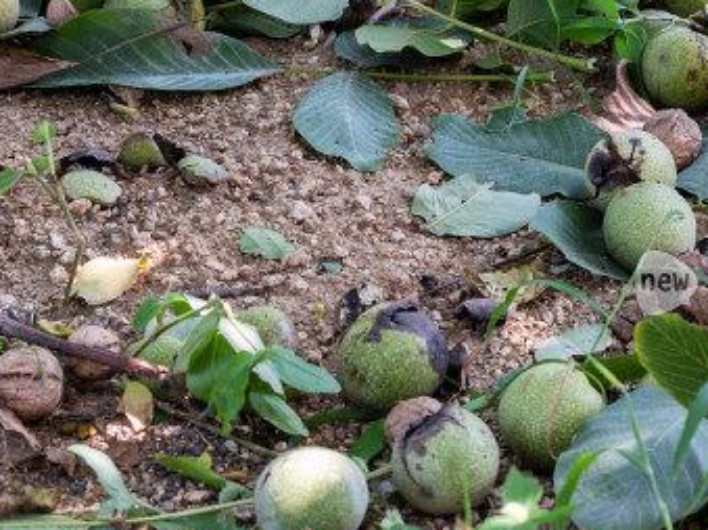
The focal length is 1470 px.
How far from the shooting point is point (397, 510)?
1.90 metres

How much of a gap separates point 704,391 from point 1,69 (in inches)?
62.5

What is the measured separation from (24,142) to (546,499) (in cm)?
114

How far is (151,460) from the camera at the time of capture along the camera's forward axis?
1989 mm

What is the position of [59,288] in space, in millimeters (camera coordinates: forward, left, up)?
(2257, 457, -37)

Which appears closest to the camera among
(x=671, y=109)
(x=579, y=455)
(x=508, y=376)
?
(x=579, y=455)

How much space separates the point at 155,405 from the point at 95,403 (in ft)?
0.30

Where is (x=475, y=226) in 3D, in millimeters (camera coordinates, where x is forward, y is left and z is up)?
(2365, -192, 61)

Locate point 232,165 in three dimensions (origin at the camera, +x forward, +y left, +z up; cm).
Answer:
(252, 21, 17)

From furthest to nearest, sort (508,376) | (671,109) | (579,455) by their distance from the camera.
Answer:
1. (671,109)
2. (508,376)
3. (579,455)

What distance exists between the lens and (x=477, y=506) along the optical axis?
6.20ft

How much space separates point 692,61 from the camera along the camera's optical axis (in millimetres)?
2531

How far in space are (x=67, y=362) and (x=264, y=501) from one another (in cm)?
44

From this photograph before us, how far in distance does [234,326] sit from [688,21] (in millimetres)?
1135

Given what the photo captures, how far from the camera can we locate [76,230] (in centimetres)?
226

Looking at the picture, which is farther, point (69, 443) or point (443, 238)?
point (443, 238)

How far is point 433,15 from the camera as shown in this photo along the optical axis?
108 inches

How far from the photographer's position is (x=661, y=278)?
7.09 ft

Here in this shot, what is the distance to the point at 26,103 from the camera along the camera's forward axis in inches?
103

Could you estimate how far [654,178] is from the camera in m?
2.31

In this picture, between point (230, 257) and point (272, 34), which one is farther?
point (272, 34)

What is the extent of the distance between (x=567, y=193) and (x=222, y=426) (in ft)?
2.49
